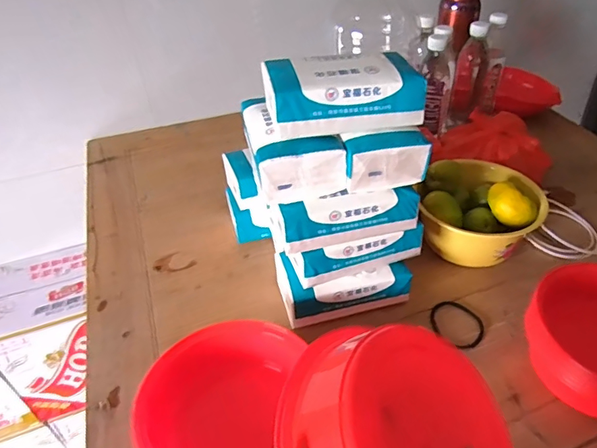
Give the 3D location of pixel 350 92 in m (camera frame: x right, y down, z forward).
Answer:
(0.052, -0.130, 0.460)

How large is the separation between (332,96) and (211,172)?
0.45 metres

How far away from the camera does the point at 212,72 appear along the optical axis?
1.12 metres

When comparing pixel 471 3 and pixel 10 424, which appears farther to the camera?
pixel 10 424

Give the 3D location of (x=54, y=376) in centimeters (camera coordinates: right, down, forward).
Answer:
(-53.9, 34.0, 108.6)

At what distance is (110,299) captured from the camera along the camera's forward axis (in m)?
0.65

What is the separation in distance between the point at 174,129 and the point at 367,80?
672 millimetres

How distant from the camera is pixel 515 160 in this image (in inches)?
28.42

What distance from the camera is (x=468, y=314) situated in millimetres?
588

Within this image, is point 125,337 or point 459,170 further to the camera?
point 459,170

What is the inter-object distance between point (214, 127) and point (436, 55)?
20.45 inches

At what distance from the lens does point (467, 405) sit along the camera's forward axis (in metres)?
0.30

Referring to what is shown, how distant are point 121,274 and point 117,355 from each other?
0.14 m

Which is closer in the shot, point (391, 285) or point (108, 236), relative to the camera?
point (391, 285)

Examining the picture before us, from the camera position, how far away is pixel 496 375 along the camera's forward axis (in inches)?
20.22

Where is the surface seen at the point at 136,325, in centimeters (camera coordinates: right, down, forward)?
(-20.5, 12.9, 61.3)

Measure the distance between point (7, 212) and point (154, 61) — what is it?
0.47 metres

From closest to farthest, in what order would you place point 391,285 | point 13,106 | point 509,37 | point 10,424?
point 391,285
point 13,106
point 10,424
point 509,37

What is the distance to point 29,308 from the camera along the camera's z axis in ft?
3.31

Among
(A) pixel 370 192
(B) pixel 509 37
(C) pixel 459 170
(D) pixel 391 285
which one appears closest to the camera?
(A) pixel 370 192

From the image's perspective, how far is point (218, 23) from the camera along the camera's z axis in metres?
1.10

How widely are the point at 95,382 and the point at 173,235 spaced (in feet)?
0.82

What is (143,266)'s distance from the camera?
693 mm
